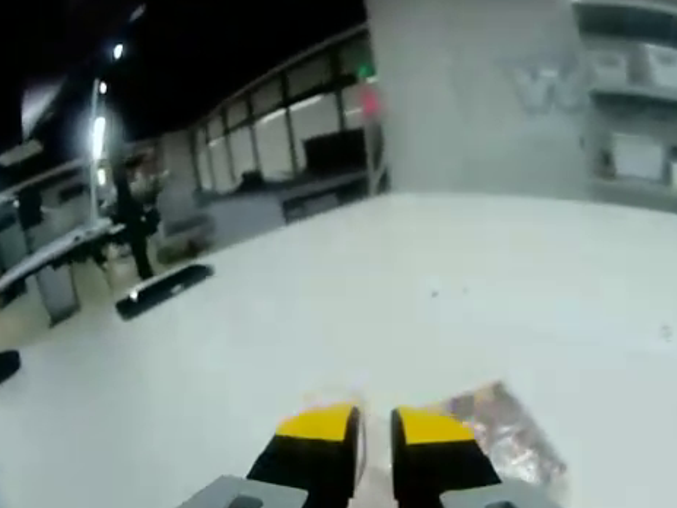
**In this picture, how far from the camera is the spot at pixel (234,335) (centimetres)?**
28.5 cm

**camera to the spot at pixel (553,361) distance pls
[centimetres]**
17.0 cm

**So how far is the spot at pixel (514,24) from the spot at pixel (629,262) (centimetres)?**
245.5 cm

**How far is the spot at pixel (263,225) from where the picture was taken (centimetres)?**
218.9 cm

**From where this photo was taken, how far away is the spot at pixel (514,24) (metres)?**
1.622 m

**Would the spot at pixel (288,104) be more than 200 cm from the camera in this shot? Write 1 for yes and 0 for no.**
1

